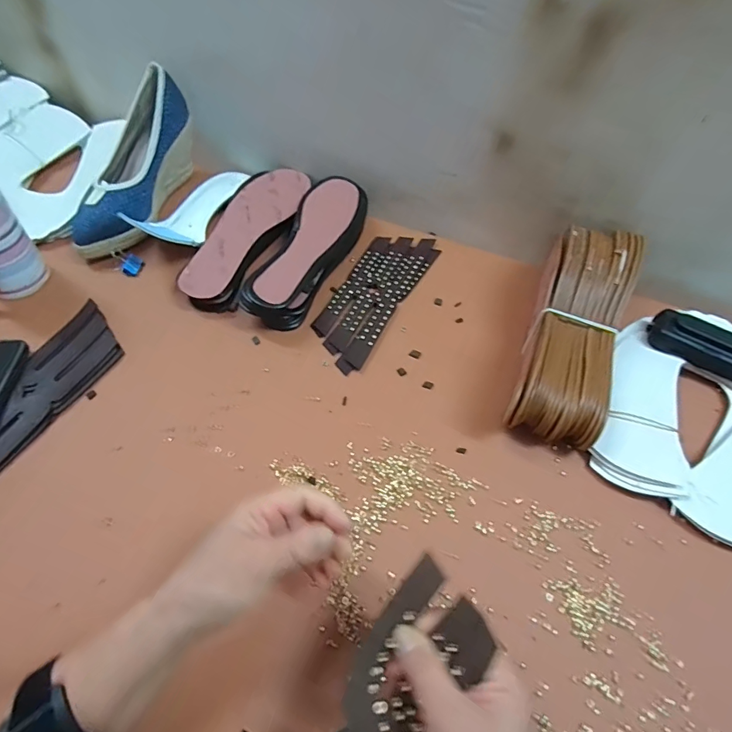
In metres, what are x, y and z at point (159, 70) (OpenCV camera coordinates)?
(-0.241, -0.342, 0.510)

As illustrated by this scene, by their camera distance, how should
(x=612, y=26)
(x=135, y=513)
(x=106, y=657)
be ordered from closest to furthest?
(x=106, y=657) → (x=135, y=513) → (x=612, y=26)

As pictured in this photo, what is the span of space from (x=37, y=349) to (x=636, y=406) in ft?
1.97

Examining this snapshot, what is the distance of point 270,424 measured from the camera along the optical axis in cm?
41.8

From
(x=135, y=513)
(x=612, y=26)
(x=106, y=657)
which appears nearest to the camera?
(x=106, y=657)

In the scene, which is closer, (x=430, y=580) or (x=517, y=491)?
(x=430, y=580)

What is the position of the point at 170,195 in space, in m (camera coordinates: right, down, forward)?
(-0.264, -0.229, 0.584)

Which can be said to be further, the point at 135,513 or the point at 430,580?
the point at 135,513

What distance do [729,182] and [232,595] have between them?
0.60m

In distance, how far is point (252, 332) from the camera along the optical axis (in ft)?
1.58

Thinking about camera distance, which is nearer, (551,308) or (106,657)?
(106,657)

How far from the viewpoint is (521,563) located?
0.37 m

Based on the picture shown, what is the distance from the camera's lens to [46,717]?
0.22m

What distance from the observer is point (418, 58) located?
1.811ft

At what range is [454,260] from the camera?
22.45 inches

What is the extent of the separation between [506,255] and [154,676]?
55.3 cm

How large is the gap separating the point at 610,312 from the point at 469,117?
301 mm

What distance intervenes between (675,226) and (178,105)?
59.6 centimetres

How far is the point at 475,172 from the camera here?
525 mm

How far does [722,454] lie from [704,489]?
4.8 cm

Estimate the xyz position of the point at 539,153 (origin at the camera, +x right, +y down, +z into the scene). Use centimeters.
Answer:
(18.1, -22.3, 49.2)

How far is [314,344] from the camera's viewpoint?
47.8 cm

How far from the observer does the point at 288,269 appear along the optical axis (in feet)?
1.55
